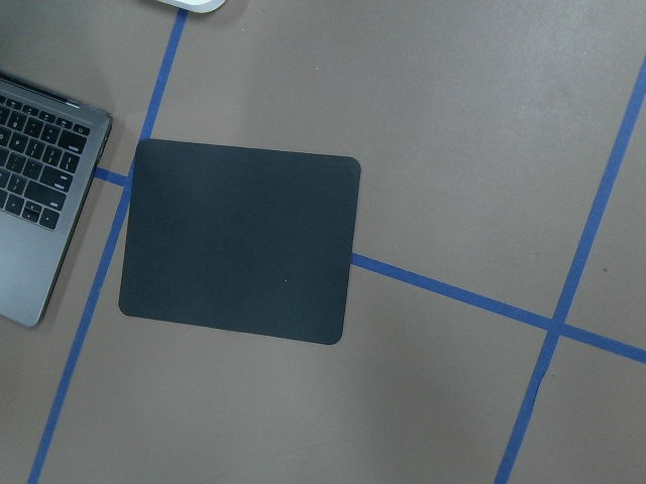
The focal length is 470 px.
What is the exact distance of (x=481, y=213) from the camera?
39.2cm

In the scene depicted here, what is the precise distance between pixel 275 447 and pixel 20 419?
24.9 centimetres

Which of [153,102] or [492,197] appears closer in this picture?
[492,197]

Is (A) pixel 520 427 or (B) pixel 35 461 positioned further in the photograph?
(B) pixel 35 461

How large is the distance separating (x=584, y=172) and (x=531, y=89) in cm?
8.2

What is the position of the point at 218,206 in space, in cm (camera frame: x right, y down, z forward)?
(-9.5, -3.1, 42.1)

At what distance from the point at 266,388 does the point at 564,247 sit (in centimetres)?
28.1

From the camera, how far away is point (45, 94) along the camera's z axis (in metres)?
0.44

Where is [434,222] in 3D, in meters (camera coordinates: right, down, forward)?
(0.095, -0.015, 0.397)

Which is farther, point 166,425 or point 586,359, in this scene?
point 166,425

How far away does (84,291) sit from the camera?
437 millimetres

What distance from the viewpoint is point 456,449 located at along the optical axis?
392mm

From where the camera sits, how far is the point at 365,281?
404mm

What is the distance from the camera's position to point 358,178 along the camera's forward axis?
1.330ft

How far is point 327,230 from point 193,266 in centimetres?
12.7

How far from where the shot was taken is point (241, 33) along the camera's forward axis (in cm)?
42.1

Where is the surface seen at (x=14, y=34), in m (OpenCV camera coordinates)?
(-0.300, -0.200, 0.450)

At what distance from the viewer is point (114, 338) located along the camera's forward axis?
0.43 meters

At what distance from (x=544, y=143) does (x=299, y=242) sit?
0.22 metres

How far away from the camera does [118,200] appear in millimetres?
435

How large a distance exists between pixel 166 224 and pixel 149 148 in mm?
72
